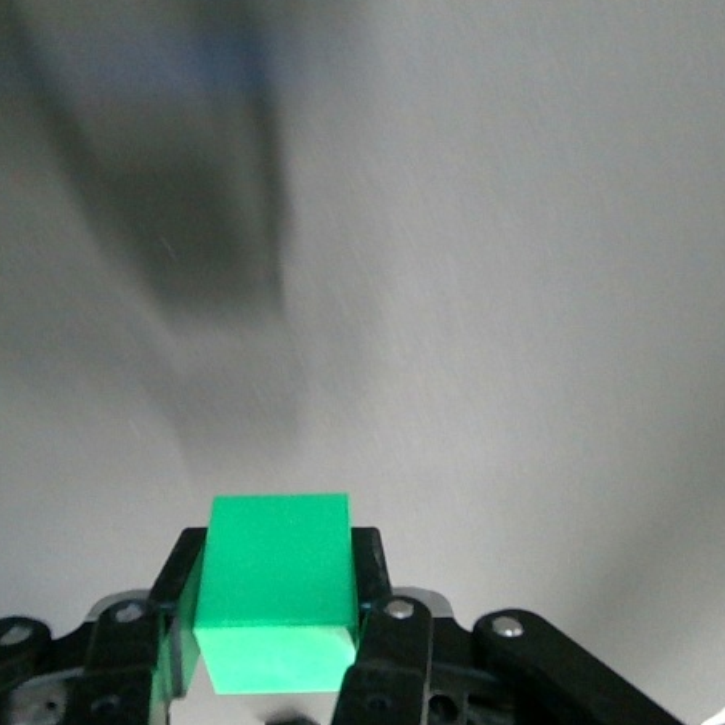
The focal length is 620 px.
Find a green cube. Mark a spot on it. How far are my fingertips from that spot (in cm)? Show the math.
Where the fingertips would meet: at (281, 590), depth ≈ 16.4 cm
Green cube: at (278, 608), depth ≈ 13.1 cm
Ahead = object depth - fingertip depth = 13.1 - 16.4 = -3.3 cm
Right of the fingertips ≈ 0.1 cm
Down from the fingertips ≈ -0.9 cm
Total distance = sqrt(ahead^2 + right^2 + down^2) = sqrt((-3.3)^2 + 0.1^2 + (-0.9)^2) = 3.4 cm
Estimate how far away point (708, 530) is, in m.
0.294
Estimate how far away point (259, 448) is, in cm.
22.6
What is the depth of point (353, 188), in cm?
15.3
